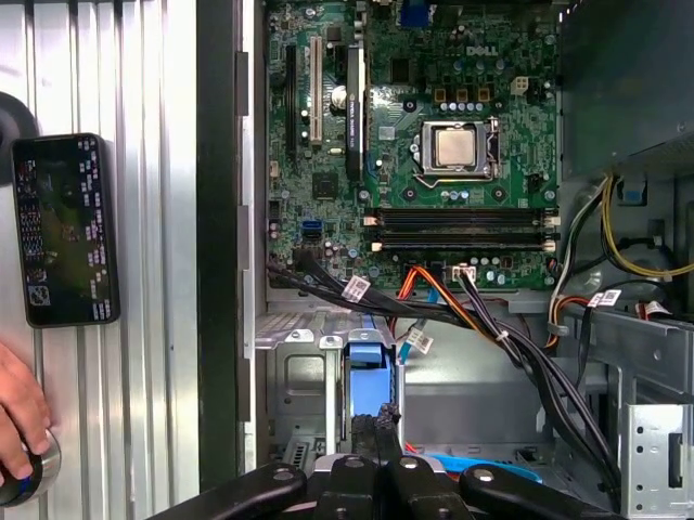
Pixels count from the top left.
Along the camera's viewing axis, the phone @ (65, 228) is 368 mm out.
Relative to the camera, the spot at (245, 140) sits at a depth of 211 mm.
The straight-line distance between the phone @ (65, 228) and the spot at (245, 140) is 251 mm.
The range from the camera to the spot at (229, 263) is 206 mm.
